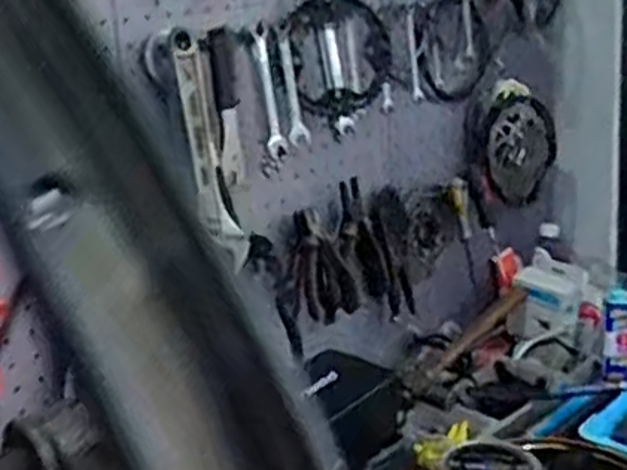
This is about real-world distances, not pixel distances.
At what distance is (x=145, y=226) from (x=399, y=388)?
456 millimetres

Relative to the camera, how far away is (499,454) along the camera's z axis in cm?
106.5

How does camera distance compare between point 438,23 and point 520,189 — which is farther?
point 520,189

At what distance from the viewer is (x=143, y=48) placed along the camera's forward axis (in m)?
0.979

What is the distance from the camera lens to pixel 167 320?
3.509ft

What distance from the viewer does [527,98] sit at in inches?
55.67

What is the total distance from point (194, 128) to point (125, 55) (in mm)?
115

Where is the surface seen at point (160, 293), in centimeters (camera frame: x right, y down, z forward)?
(-19.6, 7.5, 107.1)

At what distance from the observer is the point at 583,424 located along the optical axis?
3.982 ft

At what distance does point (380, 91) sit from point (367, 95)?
37mm

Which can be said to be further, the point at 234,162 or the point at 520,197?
the point at 520,197

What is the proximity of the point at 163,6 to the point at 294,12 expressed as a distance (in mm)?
187

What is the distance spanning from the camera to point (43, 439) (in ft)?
1.177

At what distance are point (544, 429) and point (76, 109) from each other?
825 mm

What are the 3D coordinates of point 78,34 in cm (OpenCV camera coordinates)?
(-26.6, -22.7, 94.2)

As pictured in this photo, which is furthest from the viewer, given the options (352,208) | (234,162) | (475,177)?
(475,177)

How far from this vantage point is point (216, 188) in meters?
1.010

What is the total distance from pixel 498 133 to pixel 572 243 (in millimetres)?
279

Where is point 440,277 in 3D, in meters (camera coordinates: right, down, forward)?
(0.210, 0.071, 1.413)

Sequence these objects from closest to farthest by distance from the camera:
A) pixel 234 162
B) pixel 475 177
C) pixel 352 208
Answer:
pixel 234 162, pixel 352 208, pixel 475 177

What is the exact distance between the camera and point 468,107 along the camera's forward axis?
1.366 metres

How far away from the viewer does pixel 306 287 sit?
1.181 m
